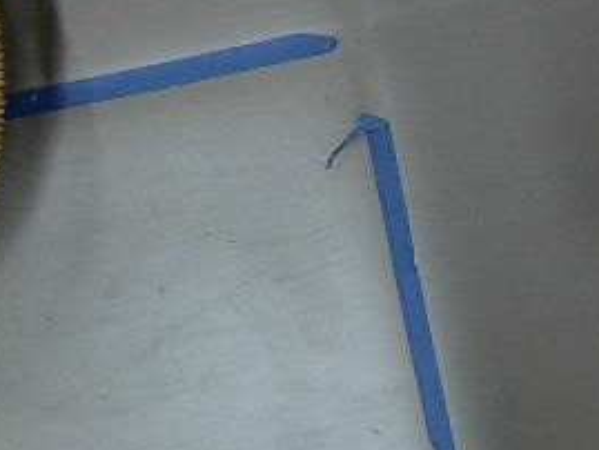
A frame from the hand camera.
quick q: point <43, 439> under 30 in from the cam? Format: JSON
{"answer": true}
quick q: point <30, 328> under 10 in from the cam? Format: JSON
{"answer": false}
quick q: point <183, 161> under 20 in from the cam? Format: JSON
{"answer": true}
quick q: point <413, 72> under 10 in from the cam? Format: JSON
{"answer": false}
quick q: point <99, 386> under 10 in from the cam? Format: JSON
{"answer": false}
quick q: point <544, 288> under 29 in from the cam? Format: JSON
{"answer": true}
